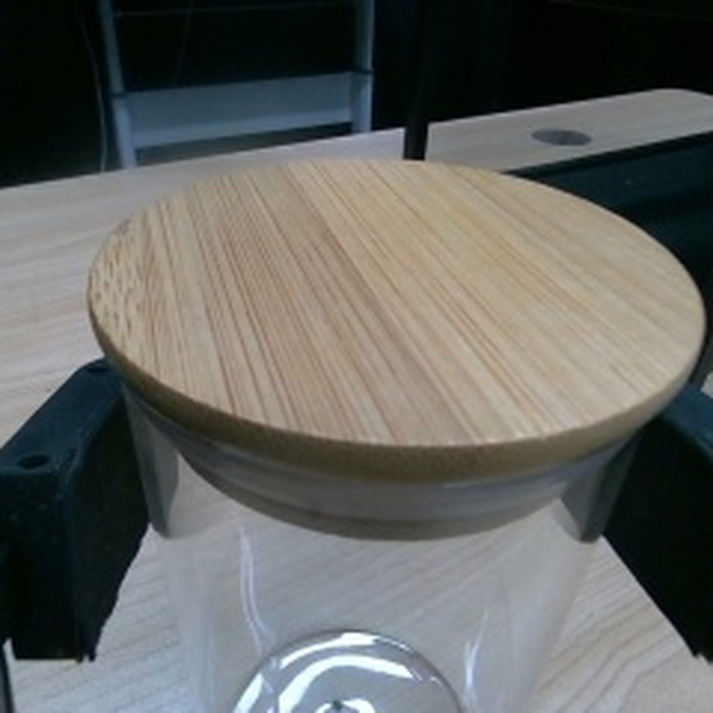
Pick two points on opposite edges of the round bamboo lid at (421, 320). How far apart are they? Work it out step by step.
Real size ≈ 5.4 cm
Opposite edges: (93, 320), (702, 320)
Size in pixels = 702 − 93 = 609 px
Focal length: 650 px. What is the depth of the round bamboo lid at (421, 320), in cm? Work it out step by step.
Distance from the camera = focal length × real size ÷ size in pixels = 650 × 5.4 ÷ 609 = 5.8 cm
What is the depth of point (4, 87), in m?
1.755
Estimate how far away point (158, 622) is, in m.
0.177
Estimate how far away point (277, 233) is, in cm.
7.1
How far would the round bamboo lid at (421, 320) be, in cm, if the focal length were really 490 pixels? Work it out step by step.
Distance from the camera = focal length × real size ÷ size in pixels = 490 × 5.4 ÷ 609 = 4.3 cm
